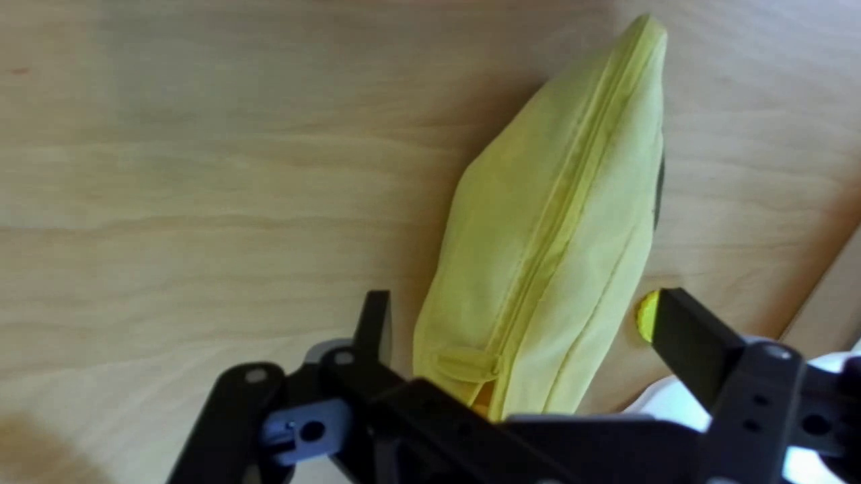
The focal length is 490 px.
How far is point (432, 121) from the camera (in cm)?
20.9
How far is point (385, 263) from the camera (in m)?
0.217
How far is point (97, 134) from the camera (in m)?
0.177
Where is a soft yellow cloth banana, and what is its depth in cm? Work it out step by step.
Position in the image: (548, 230)
Opposite edges: (458, 185), (650, 242)
Size in pixels = sqrt((650 - 458)**2 + (242 - 185)**2) = 200 px
Actual size ~ 8.0 cm
Depth = focal length * actual size / size in pixels = 490 * 8.0 / 200 = 19.6 cm
